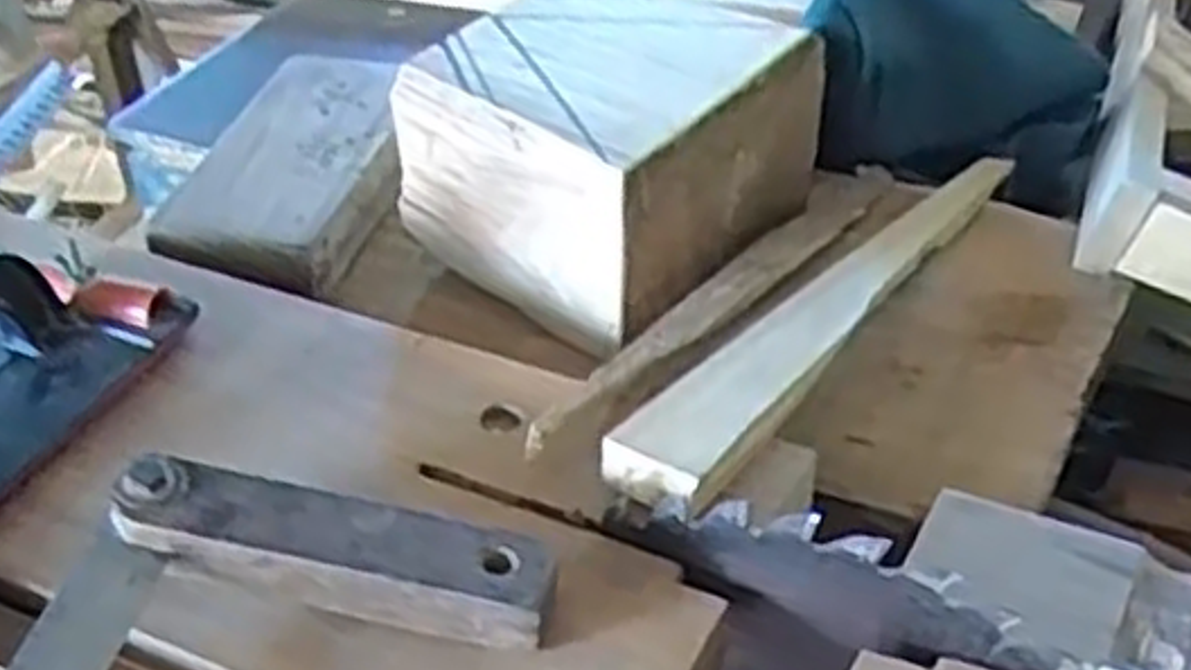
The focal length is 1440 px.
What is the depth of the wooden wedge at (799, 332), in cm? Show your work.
Endpoints: (611, 489), (1011, 168)
True size: about 21.8 cm
Size in pixels = sqrt((1011 - 611)^2 + (489 - 168)^2) = 513 px
Distance from the camera = focal length * true size / size in pixels = 1440 * 21.8 / 513 = 61.2 cm
